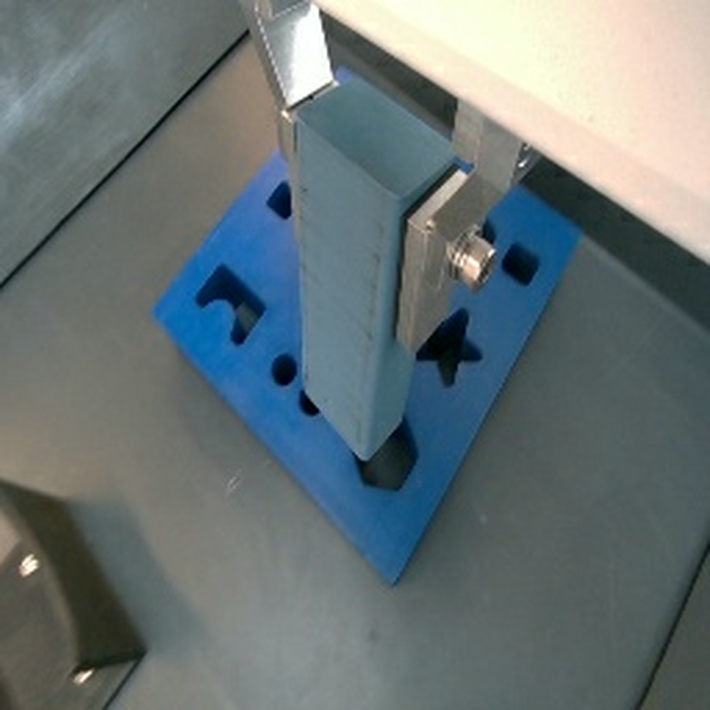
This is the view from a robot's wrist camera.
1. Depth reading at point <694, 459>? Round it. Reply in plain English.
30 centimetres or so.
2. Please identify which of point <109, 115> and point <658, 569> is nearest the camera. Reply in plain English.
Point <658, 569> is closer.
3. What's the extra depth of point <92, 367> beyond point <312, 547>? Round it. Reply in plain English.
My estimate is 6 centimetres.
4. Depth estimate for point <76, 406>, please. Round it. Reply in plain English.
I'd say 36 centimetres.
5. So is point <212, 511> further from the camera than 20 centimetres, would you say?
Yep.
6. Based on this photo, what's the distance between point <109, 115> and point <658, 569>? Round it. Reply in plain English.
~55 centimetres
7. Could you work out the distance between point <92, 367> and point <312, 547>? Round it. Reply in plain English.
It's about 23 centimetres.
